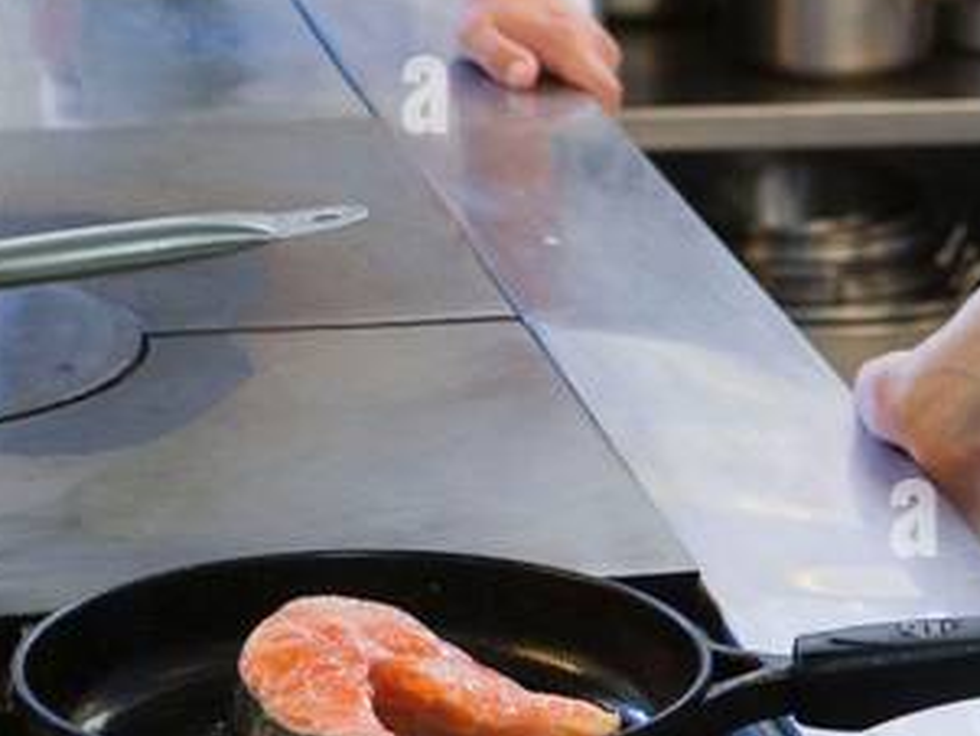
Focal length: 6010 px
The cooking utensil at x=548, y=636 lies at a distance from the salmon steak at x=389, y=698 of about 0.4 feet.
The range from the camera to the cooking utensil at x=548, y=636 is 7.3 feet.
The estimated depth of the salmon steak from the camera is 6.9 feet.
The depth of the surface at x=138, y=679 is 7.1 feet.
